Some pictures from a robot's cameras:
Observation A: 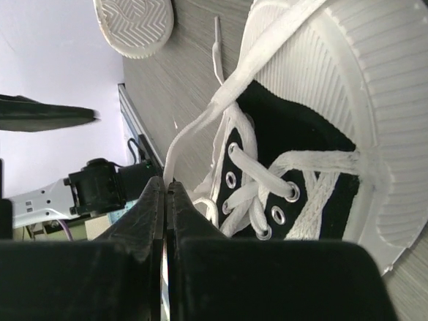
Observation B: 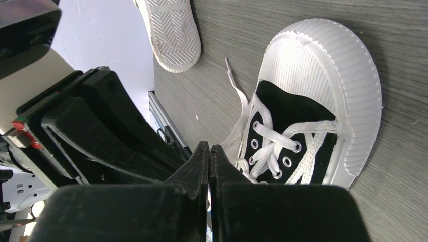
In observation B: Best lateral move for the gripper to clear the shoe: left.
